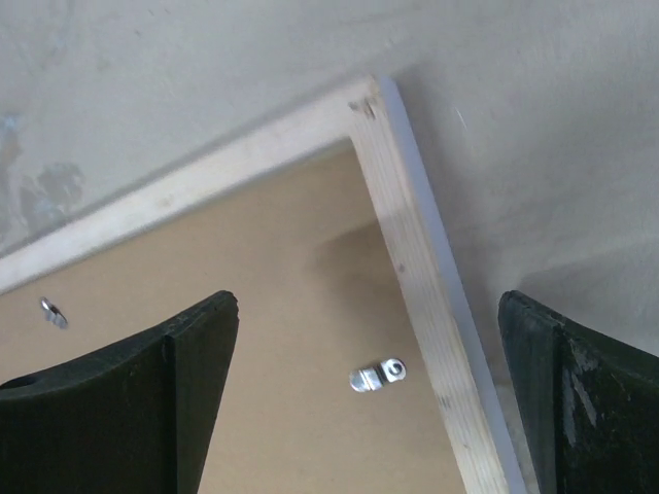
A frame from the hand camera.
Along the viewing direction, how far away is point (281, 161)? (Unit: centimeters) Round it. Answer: I'd estimate 18cm.
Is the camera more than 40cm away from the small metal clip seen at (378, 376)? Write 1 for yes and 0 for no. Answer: 0
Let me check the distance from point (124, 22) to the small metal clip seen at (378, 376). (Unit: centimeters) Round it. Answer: ~19cm
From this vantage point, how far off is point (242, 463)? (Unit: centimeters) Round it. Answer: About 23cm from the camera.
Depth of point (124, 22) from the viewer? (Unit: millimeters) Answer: 214mm from the camera.
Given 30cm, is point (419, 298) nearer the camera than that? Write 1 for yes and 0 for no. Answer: 1
